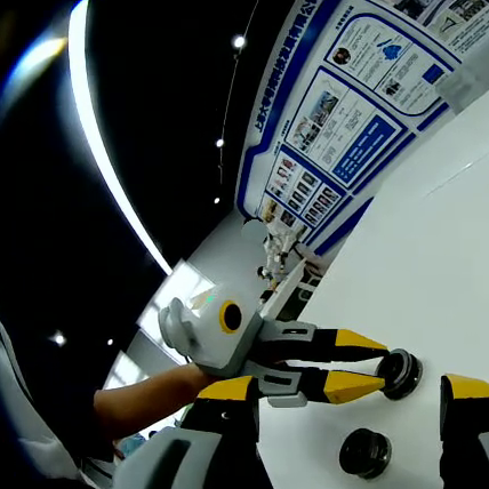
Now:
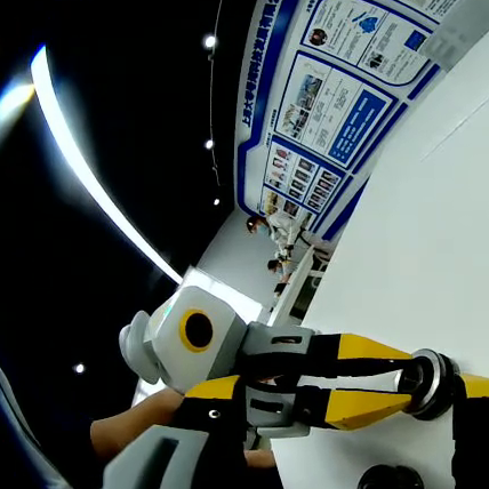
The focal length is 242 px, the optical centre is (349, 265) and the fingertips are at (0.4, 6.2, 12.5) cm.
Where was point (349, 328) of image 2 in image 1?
[343, 326]
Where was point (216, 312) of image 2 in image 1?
[245, 305]
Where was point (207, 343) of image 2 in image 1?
[237, 327]
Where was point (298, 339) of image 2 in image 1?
[305, 331]
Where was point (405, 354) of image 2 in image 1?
[384, 347]
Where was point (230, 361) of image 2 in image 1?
[248, 345]
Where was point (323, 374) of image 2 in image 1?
[322, 359]
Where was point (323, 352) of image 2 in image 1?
[324, 342]
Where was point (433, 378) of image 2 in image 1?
[402, 368]
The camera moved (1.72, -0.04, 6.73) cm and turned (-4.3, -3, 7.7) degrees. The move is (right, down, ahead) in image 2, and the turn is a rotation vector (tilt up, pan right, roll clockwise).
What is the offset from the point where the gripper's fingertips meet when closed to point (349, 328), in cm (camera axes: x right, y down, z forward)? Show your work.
Same point in image 1: (343, 326)
Lens distortion: too large to triangulate
Estimated depth: about 32.4 cm
Right of the camera: about -0.1 cm
Down from the camera: about 8.6 cm
Offset = (right, down, depth) - fingertips = (-0.1, 8.6, 32.4) - (0.4, 6.2, 12.5) = (-0.5, 2.4, 19.9) cm
Between the fingers? no
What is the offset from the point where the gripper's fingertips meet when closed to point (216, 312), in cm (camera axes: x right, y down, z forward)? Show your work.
Same point in image 1: (245, 305)
Lens distortion: too large to triangulate
Estimated depth: about 14.6 cm
Right of the camera: about -9.2 cm
Down from the camera: about 3.2 cm
Offset = (right, down, depth) - fingertips = (-9.2, 3.2, 14.6) - (0.4, 6.2, 12.5) = (-9.6, -3.0, 2.1) cm
Between the fingers? no
